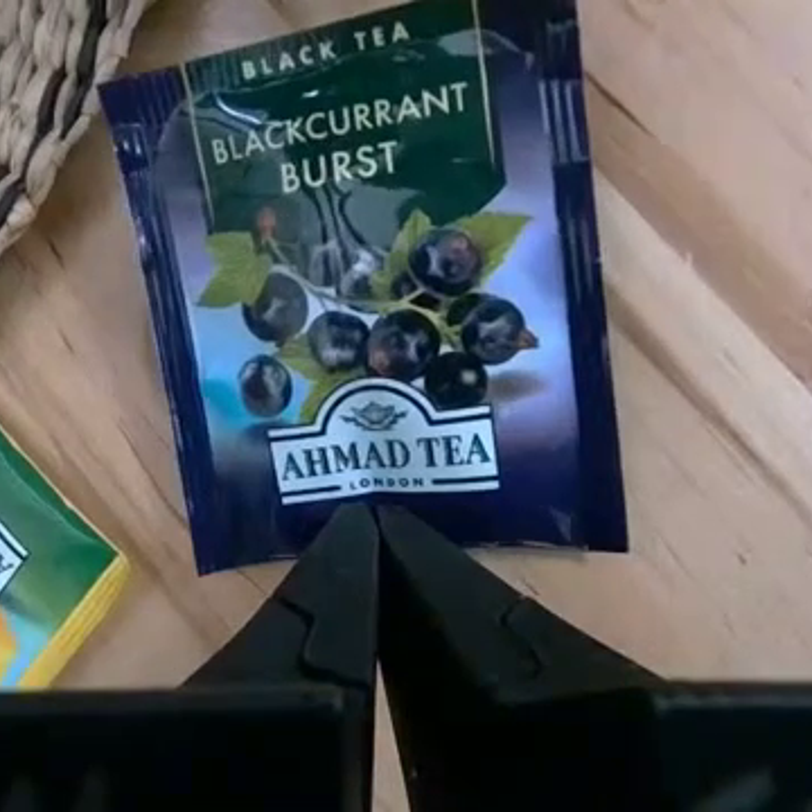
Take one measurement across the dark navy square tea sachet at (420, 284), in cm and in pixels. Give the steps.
Actual size ≈ 6.3 cm
Edge pixels: (154, 310), (599, 268)
Size in pixels = √((599 − 154)² + (310 − 268)²) = 447 px
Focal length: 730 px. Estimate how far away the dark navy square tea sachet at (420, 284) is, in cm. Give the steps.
Distance = focal length × actual size / size in pixels = 730 × 6.3 / 447 = 10.3 cm
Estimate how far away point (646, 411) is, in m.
0.102
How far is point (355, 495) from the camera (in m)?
0.107
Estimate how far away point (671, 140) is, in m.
0.101
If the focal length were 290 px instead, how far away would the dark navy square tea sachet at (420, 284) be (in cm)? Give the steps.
Distance = focal length × actual size / size in pixels = 290 × 6.3 / 447 = 4.1 cm
